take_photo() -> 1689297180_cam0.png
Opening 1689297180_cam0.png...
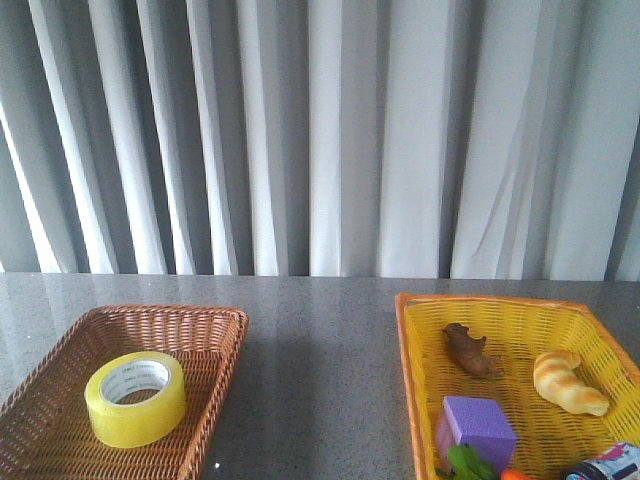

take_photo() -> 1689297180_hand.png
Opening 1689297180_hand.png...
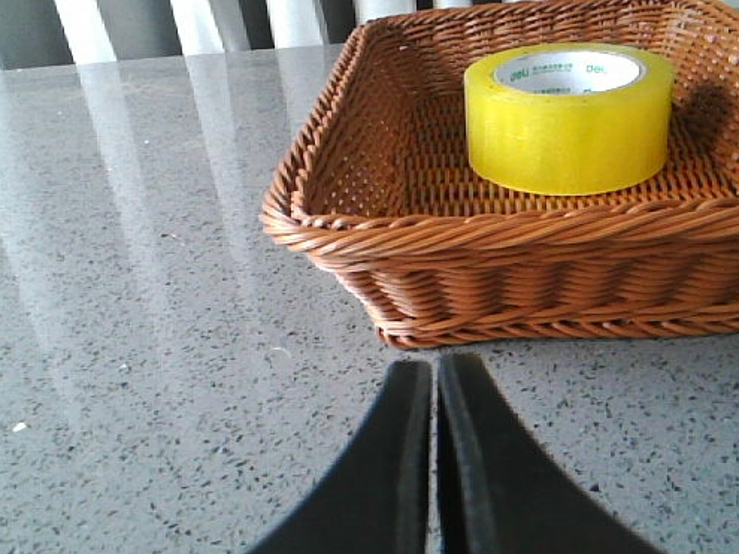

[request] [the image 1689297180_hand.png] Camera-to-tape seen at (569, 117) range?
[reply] ~35.6 centimeters
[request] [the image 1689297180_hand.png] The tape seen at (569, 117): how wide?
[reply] ~10.7 centimeters
